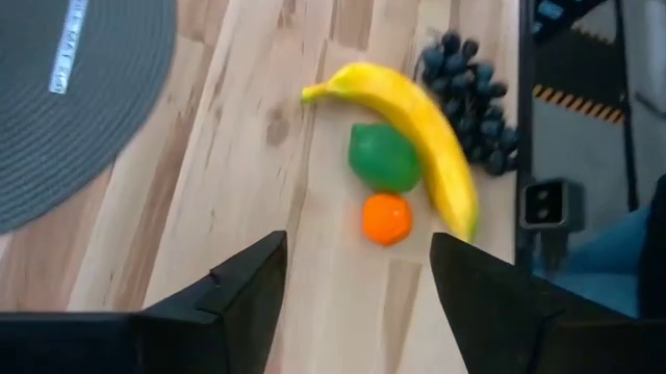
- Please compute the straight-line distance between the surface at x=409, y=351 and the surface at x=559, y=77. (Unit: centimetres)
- 148.3 cm
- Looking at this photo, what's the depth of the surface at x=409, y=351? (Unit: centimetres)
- 28.2 cm
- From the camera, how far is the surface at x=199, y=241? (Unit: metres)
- 0.250 m
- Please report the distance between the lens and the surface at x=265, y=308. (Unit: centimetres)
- 8.3 cm
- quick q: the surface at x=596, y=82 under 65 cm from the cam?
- no
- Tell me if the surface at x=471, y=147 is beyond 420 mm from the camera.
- no
